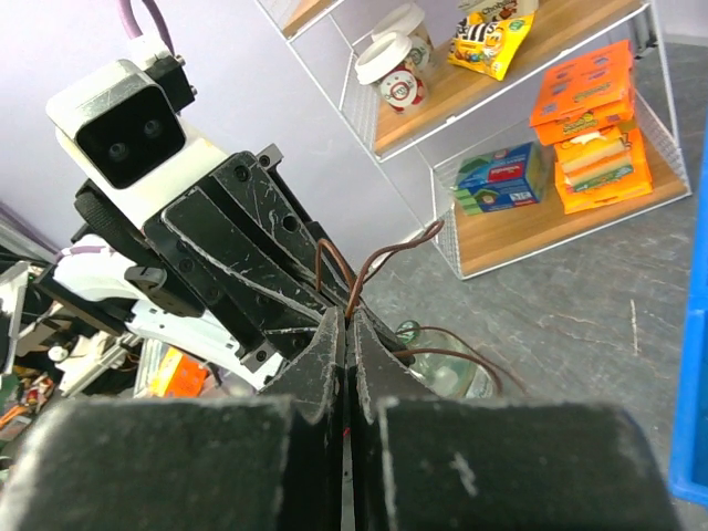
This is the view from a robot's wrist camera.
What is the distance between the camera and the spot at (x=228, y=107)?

The spot at (x=228, y=107) sits about 26.2 inches away.

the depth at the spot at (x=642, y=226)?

Its depth is about 20.6 inches.

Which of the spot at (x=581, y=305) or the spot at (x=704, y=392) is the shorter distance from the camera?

The spot at (x=704, y=392), it seems.

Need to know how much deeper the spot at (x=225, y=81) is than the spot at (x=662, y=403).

Around 9.5 inches deeper.

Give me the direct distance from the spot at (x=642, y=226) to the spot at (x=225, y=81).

About 23.7 inches.

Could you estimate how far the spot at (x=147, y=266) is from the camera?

The camera is 13.1 inches from the spot at (x=147, y=266).

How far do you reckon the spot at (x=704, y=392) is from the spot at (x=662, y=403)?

roughly 4.2 inches

